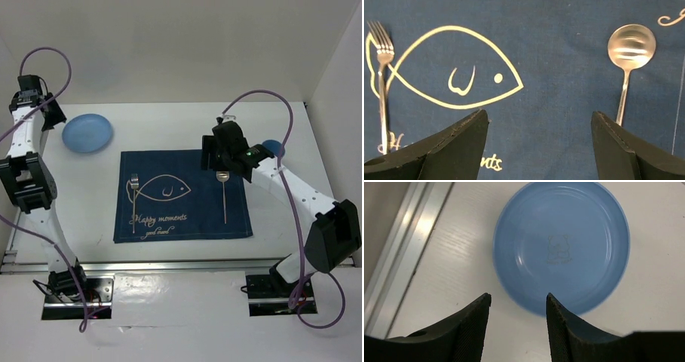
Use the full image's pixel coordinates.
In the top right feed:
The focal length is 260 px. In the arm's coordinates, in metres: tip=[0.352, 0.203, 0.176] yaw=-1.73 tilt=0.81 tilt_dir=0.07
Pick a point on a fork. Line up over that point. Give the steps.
Fork: pixel (380, 79)
Spot straight below the gripper: (575, 88)
Error right in the image: about -0.273 m
Error up in the image: about 0.007 m
Image right, in the arm's axes = (cos(yaw), sin(yaw)) = (cos(-1.73), sin(-1.73)) = (-0.159, -0.987)
Image up, in the arm's axes = (-sin(yaw), cos(yaw)) = (0.987, -0.159)
Move = error right * image right + error up * image up = -0.273 * (-0.159, -0.987) + 0.007 * (0.987, -0.159) = (0.050, 0.268) m
Goal = tip + move = (0.352, 0.203) + (0.050, 0.268) = (0.402, 0.471) m
Distance to move = sqrt(0.050^2 + 0.268^2) = 0.273 m
Lined up already (within 0.02 m)? 0.273 >= 0.02, so no
